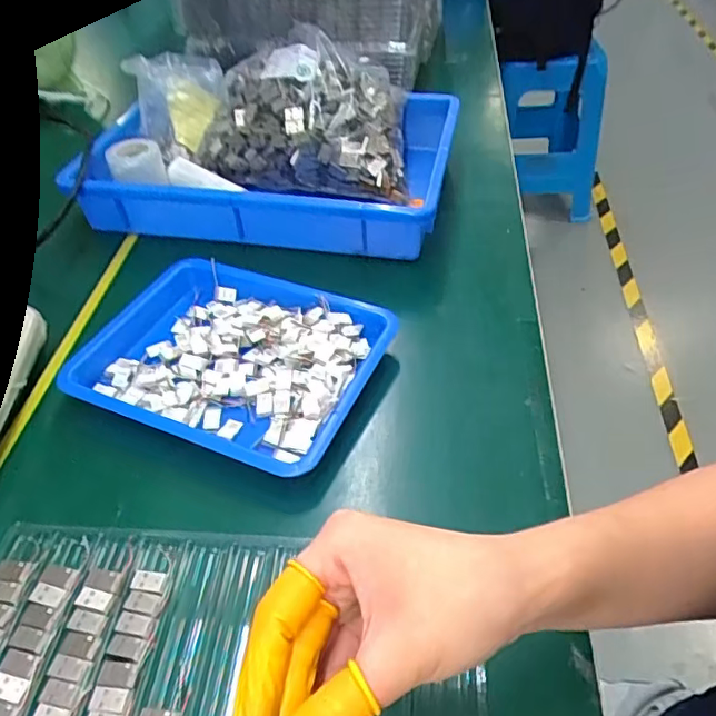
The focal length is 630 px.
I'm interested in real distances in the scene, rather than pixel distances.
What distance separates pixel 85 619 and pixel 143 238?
0.399 m

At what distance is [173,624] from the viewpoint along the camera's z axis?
0.352 metres

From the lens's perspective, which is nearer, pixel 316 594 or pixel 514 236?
pixel 316 594

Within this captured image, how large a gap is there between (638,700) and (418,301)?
14.29 inches

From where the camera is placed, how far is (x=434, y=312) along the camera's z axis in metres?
0.558

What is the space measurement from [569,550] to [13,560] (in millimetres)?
323

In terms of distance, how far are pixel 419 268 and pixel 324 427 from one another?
0.231 metres

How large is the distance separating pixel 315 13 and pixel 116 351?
1.692ft

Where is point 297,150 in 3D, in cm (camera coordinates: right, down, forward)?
(-6.1, -20.8, 63.1)

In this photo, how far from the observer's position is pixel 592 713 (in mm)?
318

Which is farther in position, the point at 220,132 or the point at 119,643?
the point at 220,132

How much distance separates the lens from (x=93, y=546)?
15.23 inches

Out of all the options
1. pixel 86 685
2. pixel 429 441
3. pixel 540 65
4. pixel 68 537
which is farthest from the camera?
pixel 540 65

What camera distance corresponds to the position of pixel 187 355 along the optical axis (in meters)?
0.499

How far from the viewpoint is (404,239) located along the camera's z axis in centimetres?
56.6

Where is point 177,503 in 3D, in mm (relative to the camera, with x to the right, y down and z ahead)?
(-119, 96, 415)

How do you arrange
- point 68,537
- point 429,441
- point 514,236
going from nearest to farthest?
point 68,537 → point 429,441 → point 514,236

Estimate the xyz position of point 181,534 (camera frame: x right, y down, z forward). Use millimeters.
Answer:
(-111, 111, 394)

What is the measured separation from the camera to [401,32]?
30.67 inches

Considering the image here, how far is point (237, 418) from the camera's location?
0.459 meters

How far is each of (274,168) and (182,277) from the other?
0.174 m

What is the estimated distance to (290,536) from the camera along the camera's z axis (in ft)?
1.294

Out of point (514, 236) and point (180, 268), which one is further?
point (514, 236)
